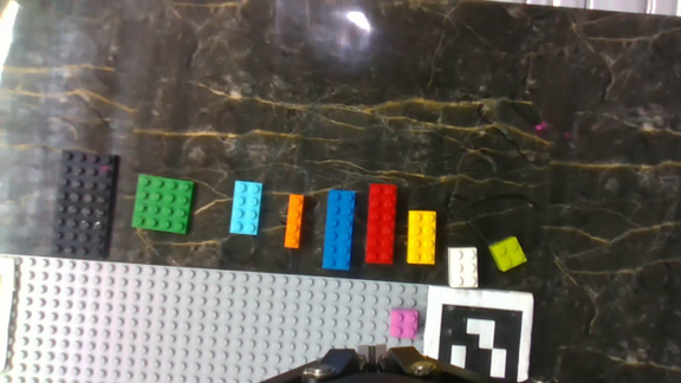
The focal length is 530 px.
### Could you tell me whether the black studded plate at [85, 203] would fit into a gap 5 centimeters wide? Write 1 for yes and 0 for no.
1

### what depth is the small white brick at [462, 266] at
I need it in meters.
Approx. 0.325 meters

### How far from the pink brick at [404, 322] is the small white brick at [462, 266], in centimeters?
Approx. 4.9 centimeters

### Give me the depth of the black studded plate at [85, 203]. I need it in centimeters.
Approx. 32.4 centimeters

